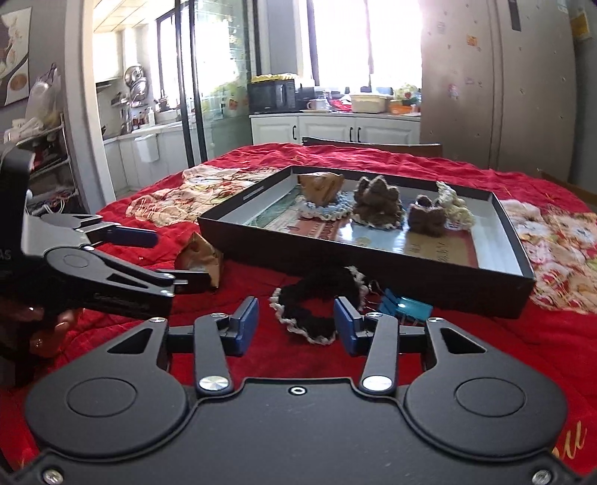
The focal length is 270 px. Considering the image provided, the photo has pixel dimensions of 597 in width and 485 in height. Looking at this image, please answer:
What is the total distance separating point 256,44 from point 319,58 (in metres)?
0.60

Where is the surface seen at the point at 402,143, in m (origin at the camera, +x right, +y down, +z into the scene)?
(0.697, -0.607, 1.683)

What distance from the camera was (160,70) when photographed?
3019 mm

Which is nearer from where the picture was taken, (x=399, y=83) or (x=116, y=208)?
(x=116, y=208)

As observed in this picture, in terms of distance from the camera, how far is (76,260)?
0.13m

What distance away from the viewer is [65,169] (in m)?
1.13

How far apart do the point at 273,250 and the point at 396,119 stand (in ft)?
5.68

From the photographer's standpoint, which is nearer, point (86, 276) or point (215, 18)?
point (86, 276)

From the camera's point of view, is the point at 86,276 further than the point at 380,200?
No

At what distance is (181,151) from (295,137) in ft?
3.81

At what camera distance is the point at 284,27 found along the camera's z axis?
78.96 inches

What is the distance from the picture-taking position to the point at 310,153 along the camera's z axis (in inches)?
26.98

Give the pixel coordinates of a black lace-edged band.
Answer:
(317, 299)

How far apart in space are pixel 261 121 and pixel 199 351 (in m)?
2.29

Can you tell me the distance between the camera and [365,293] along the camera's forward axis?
0.643ft

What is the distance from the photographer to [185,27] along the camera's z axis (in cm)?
146.3

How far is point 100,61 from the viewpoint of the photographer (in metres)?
2.49

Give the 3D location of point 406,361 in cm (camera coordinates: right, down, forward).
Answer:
(7.1, 8.2, 15.7)
